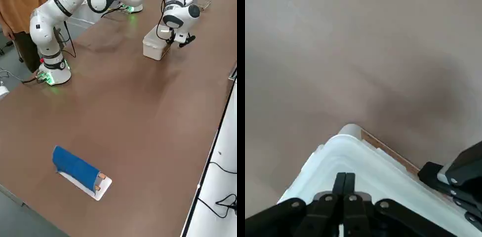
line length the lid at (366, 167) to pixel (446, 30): 21.9 cm
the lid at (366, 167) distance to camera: 16.3 cm
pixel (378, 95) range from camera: 27.8 cm
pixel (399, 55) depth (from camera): 26.9 cm
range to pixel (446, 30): 26.3 cm
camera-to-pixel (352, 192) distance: 11.8 cm
